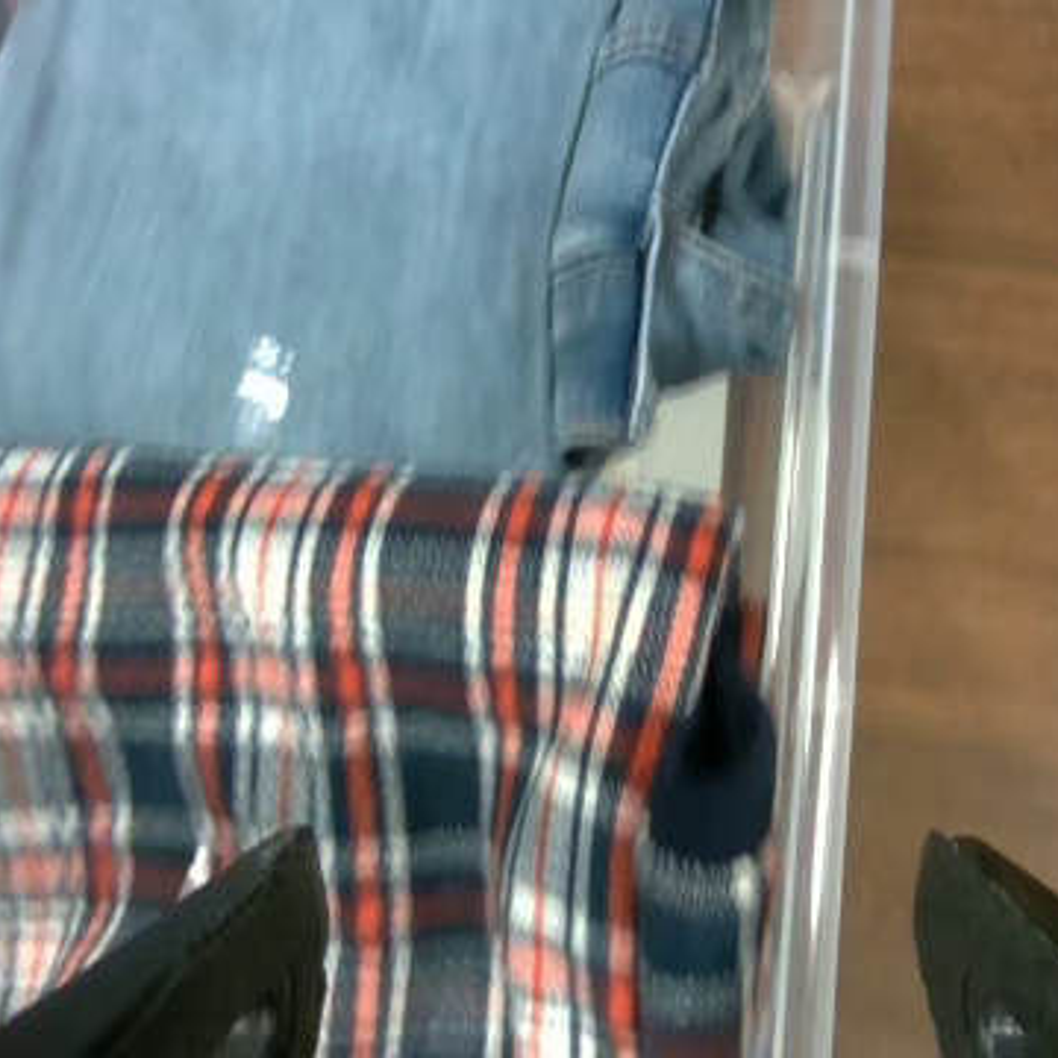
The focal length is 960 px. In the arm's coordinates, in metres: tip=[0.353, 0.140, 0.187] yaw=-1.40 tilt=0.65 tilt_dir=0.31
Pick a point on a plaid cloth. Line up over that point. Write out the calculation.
Plaid cloth: at (186, 656)
Spot straight below the gripper: (695, 809)
Offset right in the picture: about -0.112 m
Offset up in the picture: about 0.031 m
Picture right, in the arm's axes = (cos(yaw), sin(yaw)) = (cos(-1.40), sin(-1.40)) = (0.170, -0.985)
Picture up, in the arm's axes = (-sin(yaw), cos(yaw)) = (0.985, 0.170)
Move = offset right * picture right + offset up * picture up = -0.112 * (0.170, -0.985) + 0.031 * (0.985, 0.170) = (0.011, 0.116) m
Target = tip + move = (0.353, 0.140) + (0.011, 0.116) = (0.364, 0.256) m
Distance to move = sqrt(0.011^2 + 0.116^2) = 0.117 m
Lined up already (within 0.02 m)? 0.117 >= 0.02, so no
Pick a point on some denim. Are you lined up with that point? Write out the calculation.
Denim: at (342, 221)
Spot straight below the gripper: (695, 809)
Offset right in the picture: about -0.090 m
Offset up in the picture: about 0.141 m
Picture right, in the arm's axes = (cos(yaw), sin(yaw)) = (cos(-1.40), sin(-1.40)) = (0.170, -0.985)
Picture up, in the arm's axes = (-sin(yaw), cos(yaw)) = (0.985, 0.170)
Move = offset right * picture right + offset up * picture up = -0.090 * (0.170, -0.985) + 0.141 * (0.985, 0.170) = (0.124, 0.113) m
Target = tip + move = (0.353, 0.140) + (0.124, 0.113) = (0.477, 0.253) m
Distance to move = sqrt(0.124^2 + 0.113^2) = 0.168 m
Lined up (within 0.02 m)? 0.168 >= 0.02, so no
